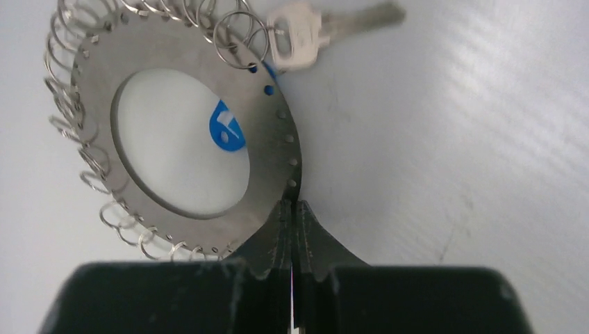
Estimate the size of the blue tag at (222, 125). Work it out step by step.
True size ≈ 2.3 cm
Endpoints: (215, 109), (234, 151)
Apparent size = √((234 - 215)² + (151 - 109)²) = 46 px
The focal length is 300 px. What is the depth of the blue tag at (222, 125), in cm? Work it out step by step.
Depth = focal length · true size / apparent size = 300 · 2.3 / 46 = 15.0 cm
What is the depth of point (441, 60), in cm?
11.4
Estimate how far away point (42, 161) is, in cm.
21.7
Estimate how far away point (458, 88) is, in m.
0.116
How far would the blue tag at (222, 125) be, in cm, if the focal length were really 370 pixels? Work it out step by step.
Depth = focal length · true size / apparent size = 370 · 2.3 / 46 = 18.5 cm
